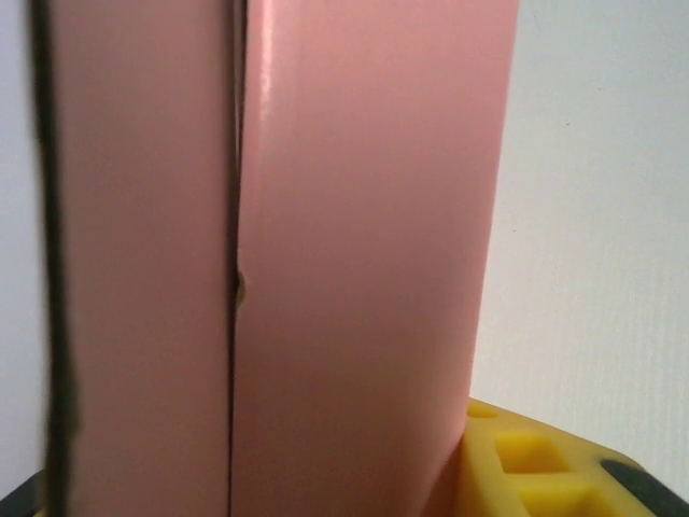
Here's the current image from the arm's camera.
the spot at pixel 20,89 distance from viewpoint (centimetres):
37.9
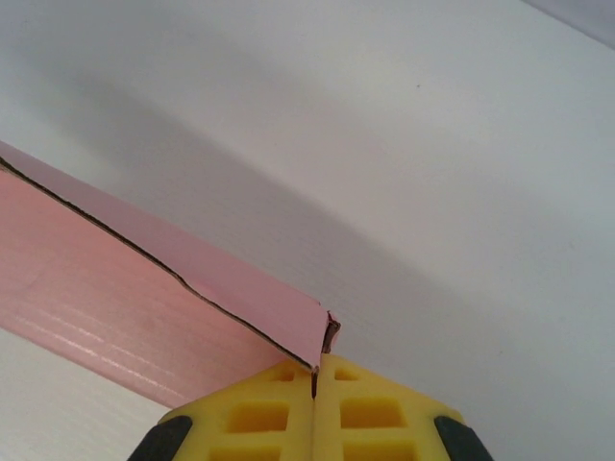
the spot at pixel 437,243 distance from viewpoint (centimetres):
24.2
